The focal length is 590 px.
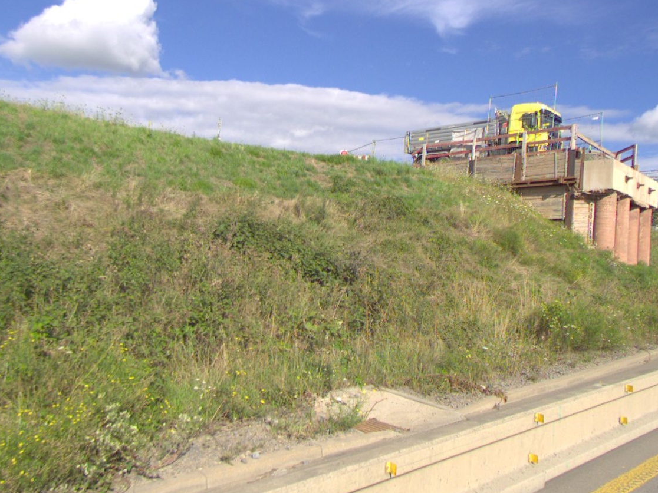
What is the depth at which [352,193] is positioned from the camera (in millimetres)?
19664

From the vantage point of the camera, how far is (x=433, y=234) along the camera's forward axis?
17.3m

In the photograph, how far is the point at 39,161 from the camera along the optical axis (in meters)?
13.6

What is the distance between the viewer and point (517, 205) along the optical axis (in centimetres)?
2444

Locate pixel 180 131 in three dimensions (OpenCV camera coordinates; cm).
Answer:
(-546, -407, 2124)

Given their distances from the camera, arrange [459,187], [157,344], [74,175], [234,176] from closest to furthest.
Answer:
[157,344] → [74,175] → [234,176] → [459,187]

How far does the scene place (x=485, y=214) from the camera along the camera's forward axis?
805 inches

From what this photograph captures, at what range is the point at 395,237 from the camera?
633 inches

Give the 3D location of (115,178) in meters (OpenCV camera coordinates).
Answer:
(-5.31, -1.63, 14.34)

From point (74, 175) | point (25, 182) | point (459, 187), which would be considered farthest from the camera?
point (459, 187)

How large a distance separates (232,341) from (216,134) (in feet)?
53.2

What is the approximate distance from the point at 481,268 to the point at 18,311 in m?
13.1

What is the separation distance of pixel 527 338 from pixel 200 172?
11.3m

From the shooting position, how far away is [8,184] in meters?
12.0

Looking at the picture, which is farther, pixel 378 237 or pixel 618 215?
pixel 618 215

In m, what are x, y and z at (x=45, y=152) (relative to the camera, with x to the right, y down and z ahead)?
(-7.13, -2.27, 14.39)

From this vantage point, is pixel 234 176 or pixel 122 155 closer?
pixel 122 155

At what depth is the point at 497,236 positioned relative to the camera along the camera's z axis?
63.0ft

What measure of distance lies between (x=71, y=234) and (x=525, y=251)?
13.7m

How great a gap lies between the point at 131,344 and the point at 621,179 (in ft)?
80.8

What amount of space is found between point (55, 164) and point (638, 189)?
24.1m

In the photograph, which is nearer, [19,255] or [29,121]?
[19,255]

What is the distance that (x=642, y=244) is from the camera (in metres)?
28.5
